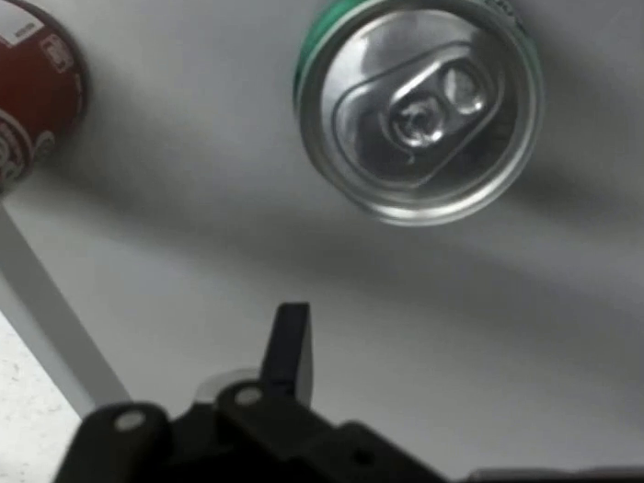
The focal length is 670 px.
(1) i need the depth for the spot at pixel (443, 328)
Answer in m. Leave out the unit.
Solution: 0.314
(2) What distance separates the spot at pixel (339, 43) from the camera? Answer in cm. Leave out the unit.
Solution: 14.1
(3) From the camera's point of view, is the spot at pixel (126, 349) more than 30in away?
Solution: No
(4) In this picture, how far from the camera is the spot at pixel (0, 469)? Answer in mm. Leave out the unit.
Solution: 398
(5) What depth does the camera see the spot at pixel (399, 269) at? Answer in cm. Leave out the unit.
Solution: 29.7
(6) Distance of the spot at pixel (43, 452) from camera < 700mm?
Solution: Yes
